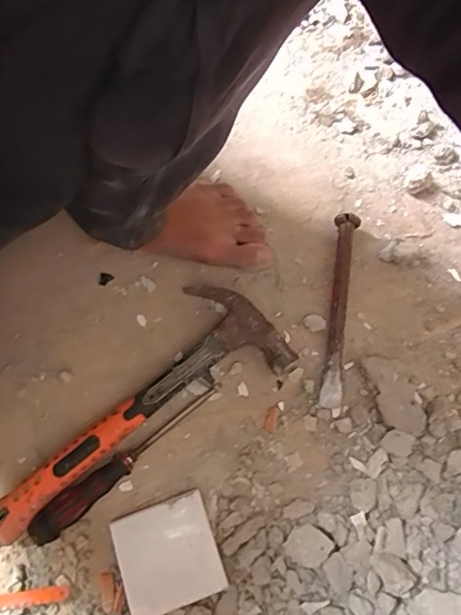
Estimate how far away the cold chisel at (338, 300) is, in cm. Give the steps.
Edges: (348, 212), (330, 410)
Actual size parallel to the image plane ≈ 20.4 cm
Size in the image = √((348 − 330)² + (410 − 212)²) = 199 px
Focal length ≈ 490 px
Depth = focal length × actual size / size in the image = 490 × 20.4 / 199 = 50.2 cm
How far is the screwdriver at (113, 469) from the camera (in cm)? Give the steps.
Edges: (34, 542), (213, 386)
Actual size parallel to the image plane ≈ 22.3 cm
Size in the image = √((213 − 34)² + (542 − 386)²) = 237 px
Depth = focal length × actual size / size in the image = 490 × 22.3 / 237 = 46.1 cm
